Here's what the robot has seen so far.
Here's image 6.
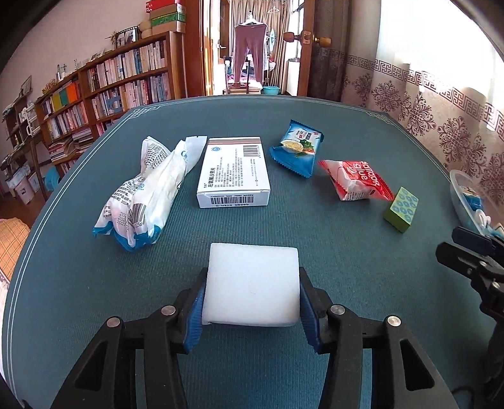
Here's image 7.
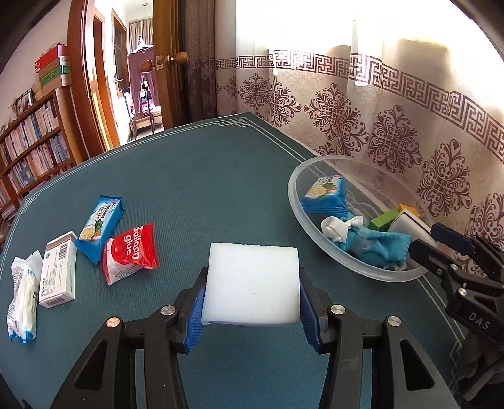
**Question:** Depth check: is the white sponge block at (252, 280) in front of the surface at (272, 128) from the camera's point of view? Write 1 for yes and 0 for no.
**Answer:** 1

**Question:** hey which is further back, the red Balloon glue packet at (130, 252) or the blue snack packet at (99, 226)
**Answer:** It's the blue snack packet.

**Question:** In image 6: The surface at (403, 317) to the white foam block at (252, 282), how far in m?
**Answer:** ~0.127 m

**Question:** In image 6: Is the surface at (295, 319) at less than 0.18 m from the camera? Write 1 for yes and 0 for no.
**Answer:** 1

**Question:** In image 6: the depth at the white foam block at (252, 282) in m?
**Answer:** Estimated at 0.096 m.

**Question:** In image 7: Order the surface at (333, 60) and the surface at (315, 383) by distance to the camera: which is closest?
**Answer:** The surface at (315, 383) is closest.

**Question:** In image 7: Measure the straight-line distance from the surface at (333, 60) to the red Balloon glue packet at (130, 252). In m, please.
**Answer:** ~0.520 m

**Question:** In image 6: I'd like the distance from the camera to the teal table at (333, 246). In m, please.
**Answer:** About 0.151 m.

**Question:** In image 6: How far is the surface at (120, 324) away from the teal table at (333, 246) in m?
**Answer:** Estimated: 0.156 m.

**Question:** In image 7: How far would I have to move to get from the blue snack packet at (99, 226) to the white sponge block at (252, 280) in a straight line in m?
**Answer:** Close to 0.225 m.

